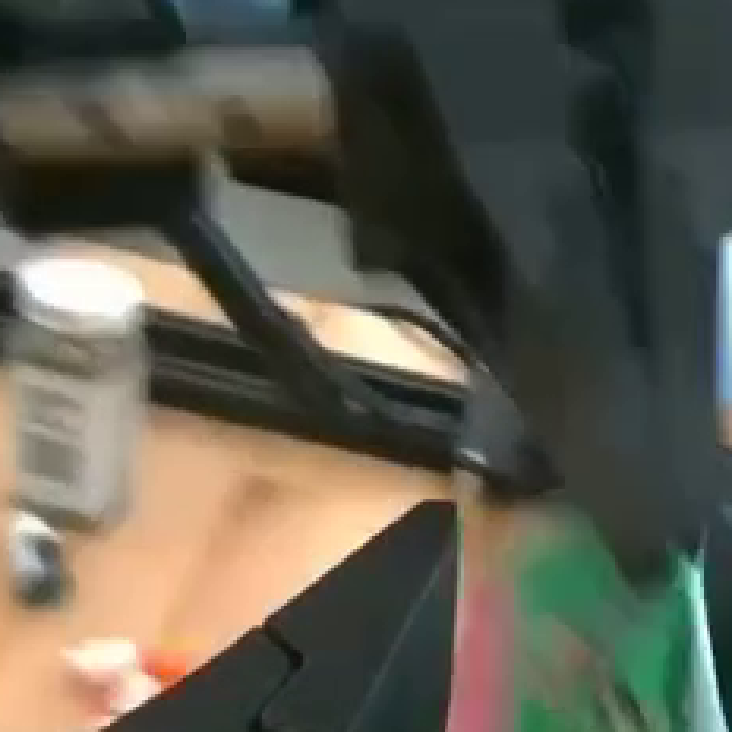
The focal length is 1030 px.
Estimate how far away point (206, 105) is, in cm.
15.8
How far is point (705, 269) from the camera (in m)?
0.135
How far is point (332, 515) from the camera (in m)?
0.500
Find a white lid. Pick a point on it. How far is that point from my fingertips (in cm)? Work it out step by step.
Where the fingertips would meet: at (605, 540), depth ≈ 10.9 cm
White lid: at (77, 291), depth ≈ 41.8 cm
Ahead = object depth − fingertip depth = 41.8 − 10.9 = 30.9 cm
Right of the fingertips ≈ -18.6 cm
Down from the fingertips ≈ -4.9 cm
Straight-line distance = √(ahead² + right² + down²) = √(30.9² + (-18.6)² + (-4.9)²) = 36.4 cm
